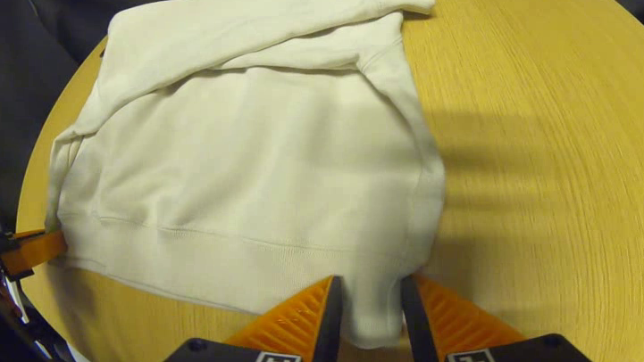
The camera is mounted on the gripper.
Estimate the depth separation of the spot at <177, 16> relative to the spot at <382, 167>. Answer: 13.9 cm
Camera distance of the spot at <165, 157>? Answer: 20.8 cm
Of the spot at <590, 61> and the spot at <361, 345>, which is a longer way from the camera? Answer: the spot at <590, 61>
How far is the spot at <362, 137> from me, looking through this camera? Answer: 17.9 cm
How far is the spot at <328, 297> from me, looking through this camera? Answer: 12.5 cm
